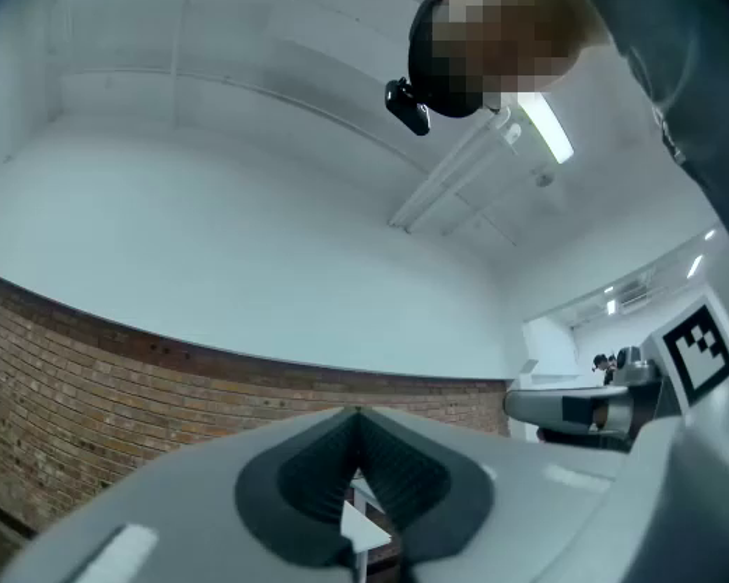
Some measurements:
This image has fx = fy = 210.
Question: Tell me the distance from the camera to point (301, 169). Give it in centimeters.
Answer: approx. 158 centimeters

Question: Can you see whether point (220, 203) or point (287, 181) is farther from the camera?
Answer: point (287, 181)

Question: How much distance separates the camera from point (379, 139)? Give it in centimeters.
Answer: approx. 153 centimeters

Question: Find the distance between point (518, 376) and the camera. Give it in centimeters.
Answer: approx. 202 centimeters

Question: Can you tell how far point (526, 277) is from the camera? Give it in centimeters.
Answer: approx. 239 centimeters

Question: Between point (518, 376) and point (342, 225), what's the distance? Give it in centimeters.
Answer: approx. 249 centimeters

Question: Estimate the real-world distance between point (379, 139) and point (301, 169). Give it in centimeters.
Answer: approx. 68 centimeters

Question: Where along the depth axis is point (342, 225), counting from the camera? Give it in centimeters.
Answer: approx. 154 centimeters

